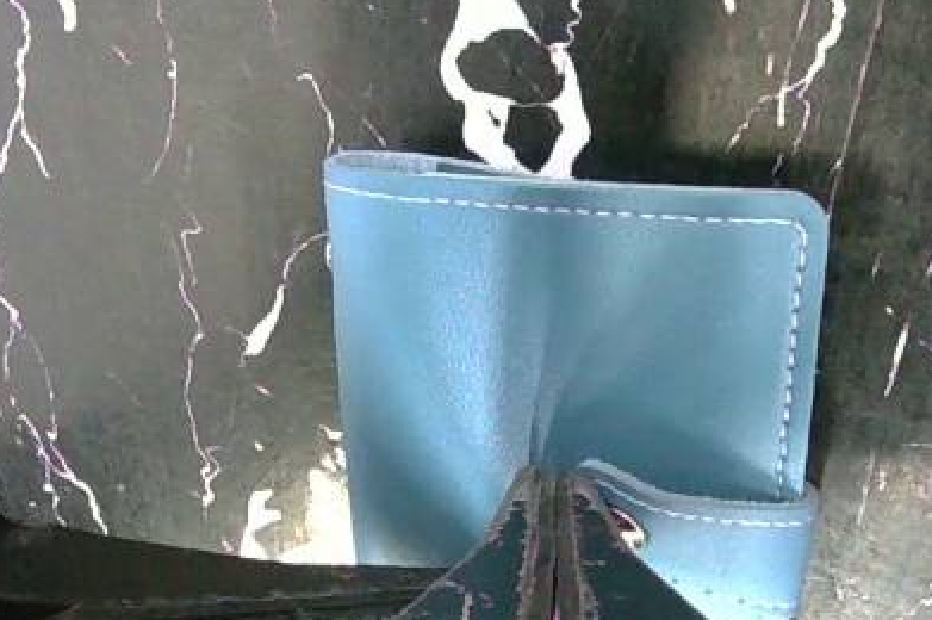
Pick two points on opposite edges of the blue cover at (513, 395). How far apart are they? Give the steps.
True size ≈ 8.0 cm
Endpoints: (339, 378), (809, 424)
Size in pixels = sqrt((809 - 339)^2 + (424 - 378)^2) = 472 px
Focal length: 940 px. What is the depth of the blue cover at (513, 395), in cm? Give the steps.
Distance from the camera = focal length * true size / size in pixels = 940 * 8.0 / 472 = 15.9 cm
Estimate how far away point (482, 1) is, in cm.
14.2
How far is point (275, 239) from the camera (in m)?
0.174
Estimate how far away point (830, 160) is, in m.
0.133
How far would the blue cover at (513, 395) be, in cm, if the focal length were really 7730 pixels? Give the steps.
Distance from the camera = focal length * true size / size in pixels = 7730 * 8.0 / 472 = 131.0 cm
